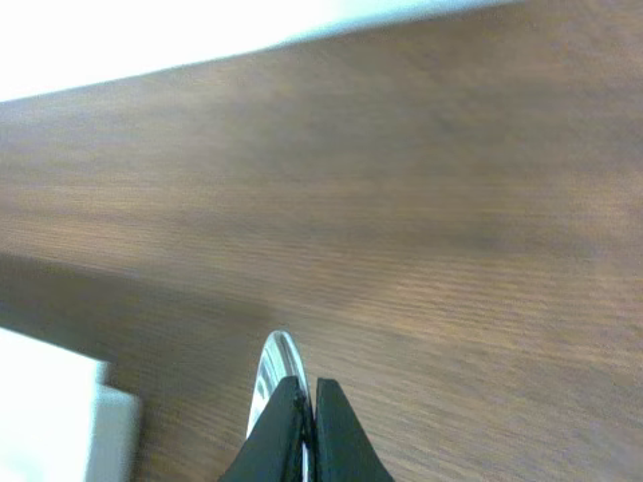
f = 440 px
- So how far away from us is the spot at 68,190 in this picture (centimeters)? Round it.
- 34 centimeters
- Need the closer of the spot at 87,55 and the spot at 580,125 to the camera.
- the spot at 580,125
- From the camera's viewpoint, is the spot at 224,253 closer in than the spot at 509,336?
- no
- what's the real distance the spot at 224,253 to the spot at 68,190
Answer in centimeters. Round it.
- 18 centimeters
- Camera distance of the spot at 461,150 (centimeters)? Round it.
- 19 centimeters
